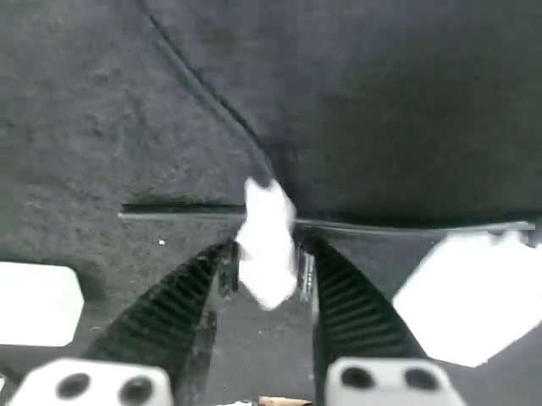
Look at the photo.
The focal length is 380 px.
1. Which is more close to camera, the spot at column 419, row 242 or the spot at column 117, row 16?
The spot at column 117, row 16 is nearer.
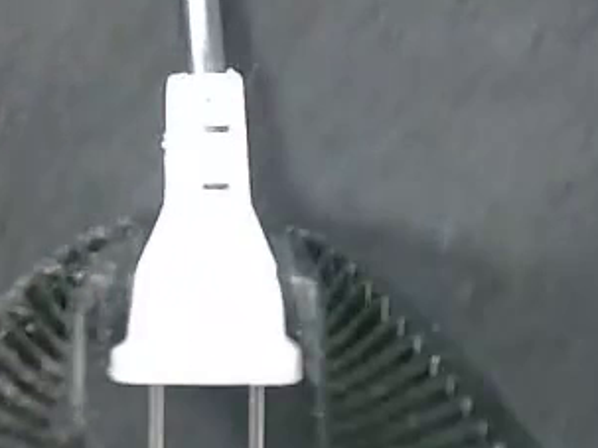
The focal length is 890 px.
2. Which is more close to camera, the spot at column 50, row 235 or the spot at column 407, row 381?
The spot at column 407, row 381 is nearer.
